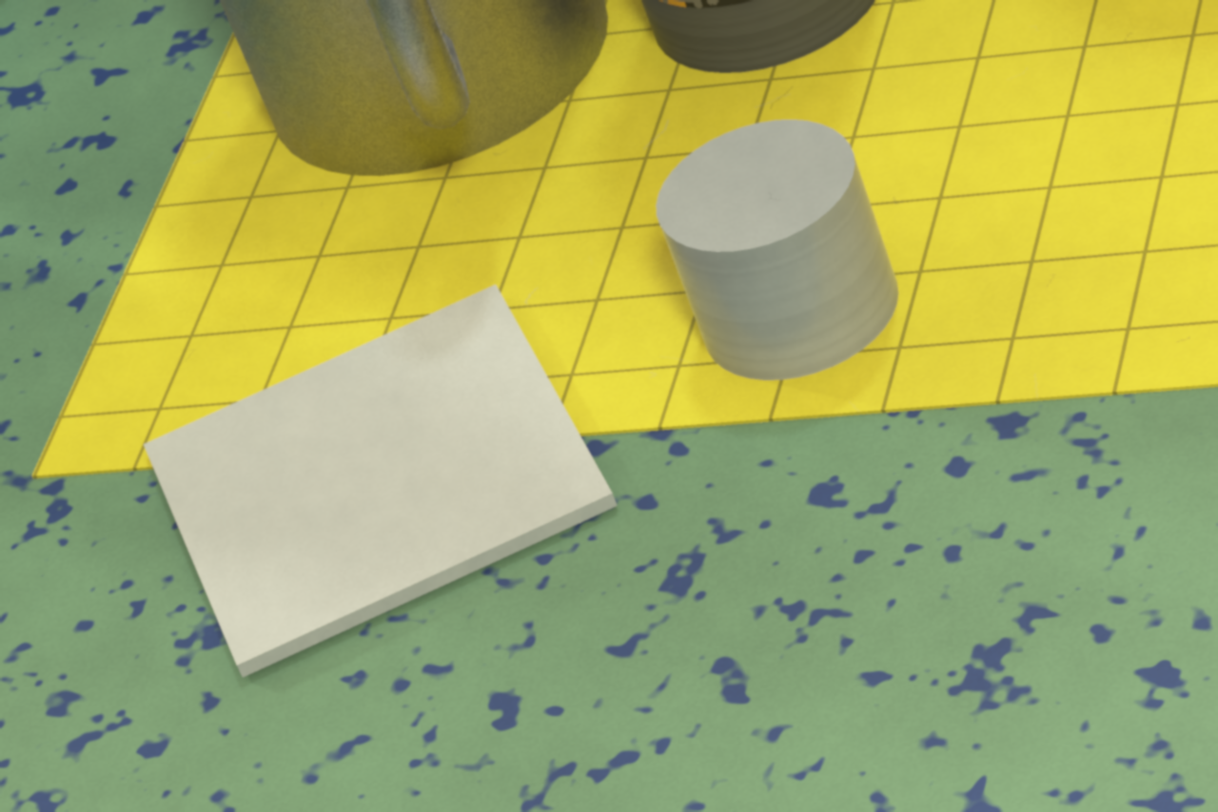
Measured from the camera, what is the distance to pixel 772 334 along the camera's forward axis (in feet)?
2.590

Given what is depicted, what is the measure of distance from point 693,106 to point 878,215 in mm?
56

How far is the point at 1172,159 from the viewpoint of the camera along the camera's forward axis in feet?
2.655

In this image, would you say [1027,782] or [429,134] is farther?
[429,134]

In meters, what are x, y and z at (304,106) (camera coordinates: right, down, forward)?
(-0.055, -0.055, 0.872)

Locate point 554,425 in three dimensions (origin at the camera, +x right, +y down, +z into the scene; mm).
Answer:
(-9, 3, 800)

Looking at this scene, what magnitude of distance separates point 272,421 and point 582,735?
0.353ft

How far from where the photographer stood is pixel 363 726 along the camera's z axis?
0.762 meters

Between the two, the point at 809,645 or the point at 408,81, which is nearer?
the point at 809,645

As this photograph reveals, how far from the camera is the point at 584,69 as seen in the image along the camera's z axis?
34.64 inches

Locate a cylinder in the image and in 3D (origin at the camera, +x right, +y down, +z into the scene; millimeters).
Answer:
(778, 249), at (28, -25, 778)

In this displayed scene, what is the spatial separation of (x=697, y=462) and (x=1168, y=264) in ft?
0.275

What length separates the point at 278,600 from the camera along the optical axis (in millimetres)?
787

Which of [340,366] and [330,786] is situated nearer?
[330,786]

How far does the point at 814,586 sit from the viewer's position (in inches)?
29.73

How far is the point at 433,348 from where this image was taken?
826mm

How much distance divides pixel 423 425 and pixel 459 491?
21 mm

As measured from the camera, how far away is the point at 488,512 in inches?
31.02
